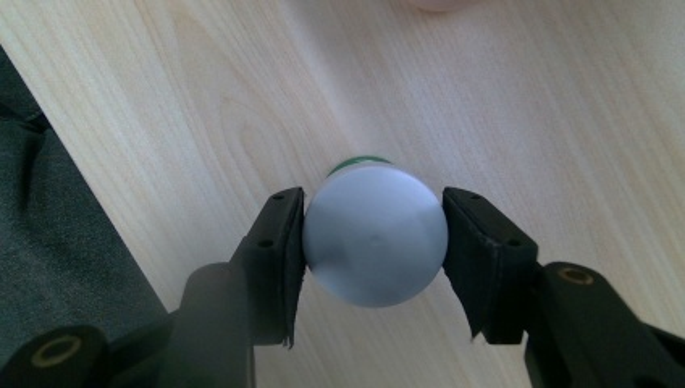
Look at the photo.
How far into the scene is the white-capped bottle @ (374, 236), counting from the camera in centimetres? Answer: 8.4 cm
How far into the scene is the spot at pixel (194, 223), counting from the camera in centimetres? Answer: 15.1 cm
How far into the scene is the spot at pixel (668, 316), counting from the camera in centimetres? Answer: 15.7 cm
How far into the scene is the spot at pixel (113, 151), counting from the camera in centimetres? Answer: 14.7 cm
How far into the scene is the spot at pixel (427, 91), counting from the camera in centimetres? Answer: 14.3 cm
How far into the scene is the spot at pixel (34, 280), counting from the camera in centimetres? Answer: 21.8 cm
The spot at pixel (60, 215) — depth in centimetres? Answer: 22.4 cm
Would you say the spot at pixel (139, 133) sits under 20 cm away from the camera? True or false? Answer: true
